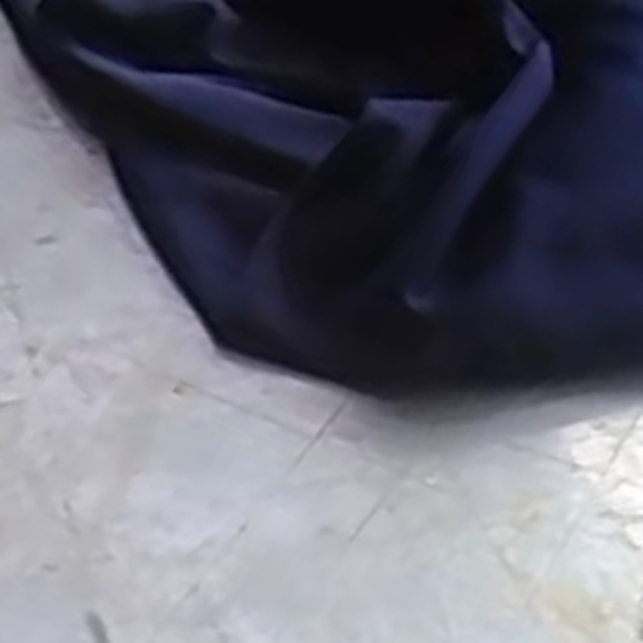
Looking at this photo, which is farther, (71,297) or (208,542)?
(71,297)

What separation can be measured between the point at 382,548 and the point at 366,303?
0.231 ft

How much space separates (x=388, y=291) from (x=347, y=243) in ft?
0.090

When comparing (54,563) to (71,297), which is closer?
(54,563)

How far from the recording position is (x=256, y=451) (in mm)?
387

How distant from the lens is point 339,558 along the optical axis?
0.360 m

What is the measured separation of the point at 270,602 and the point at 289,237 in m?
0.121

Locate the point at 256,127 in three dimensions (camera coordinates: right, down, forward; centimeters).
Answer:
(-2.0, -5.9, 45.2)

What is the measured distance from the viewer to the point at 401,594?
13.95 inches

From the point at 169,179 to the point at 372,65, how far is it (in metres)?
0.072

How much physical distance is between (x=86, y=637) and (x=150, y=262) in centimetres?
13.5

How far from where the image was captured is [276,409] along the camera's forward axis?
39.8 centimetres

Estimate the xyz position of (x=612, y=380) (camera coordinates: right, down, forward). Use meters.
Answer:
(0.082, 0.017, 0.417)

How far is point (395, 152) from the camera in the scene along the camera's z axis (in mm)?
424

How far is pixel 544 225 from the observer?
39.7cm

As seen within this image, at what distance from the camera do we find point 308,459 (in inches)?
15.16

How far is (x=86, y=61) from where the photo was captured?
49.9 cm

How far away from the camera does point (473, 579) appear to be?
0.359 m

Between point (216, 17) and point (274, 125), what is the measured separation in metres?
0.065

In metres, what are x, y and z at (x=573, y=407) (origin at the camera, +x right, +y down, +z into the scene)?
(0.070, 0.024, 0.411)

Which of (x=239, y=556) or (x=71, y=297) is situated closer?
(x=239, y=556)
